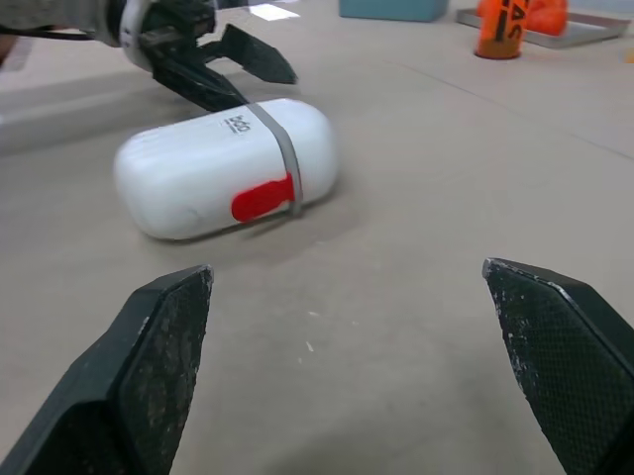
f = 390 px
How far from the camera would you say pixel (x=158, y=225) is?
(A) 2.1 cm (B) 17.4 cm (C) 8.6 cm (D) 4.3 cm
B
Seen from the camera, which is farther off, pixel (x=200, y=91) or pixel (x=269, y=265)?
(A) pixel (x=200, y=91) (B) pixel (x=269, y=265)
A
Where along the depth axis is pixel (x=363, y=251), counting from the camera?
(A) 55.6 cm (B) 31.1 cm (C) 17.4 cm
C
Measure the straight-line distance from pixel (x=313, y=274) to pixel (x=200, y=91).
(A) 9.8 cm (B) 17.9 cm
B
